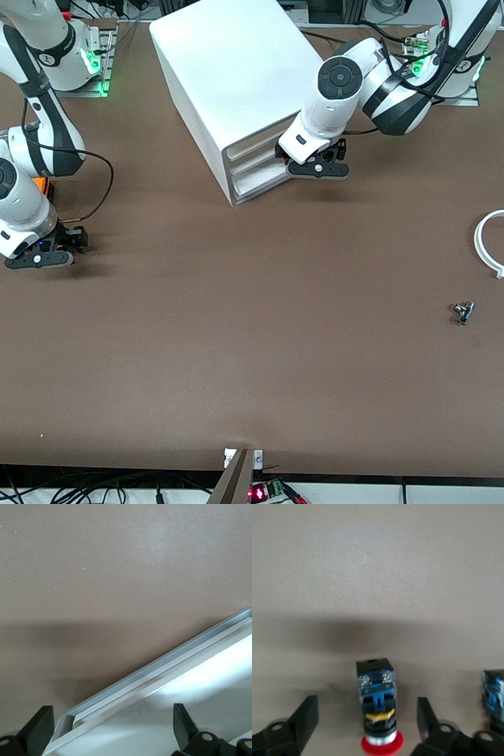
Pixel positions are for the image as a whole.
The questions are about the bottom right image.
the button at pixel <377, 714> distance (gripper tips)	1.0 centimetres
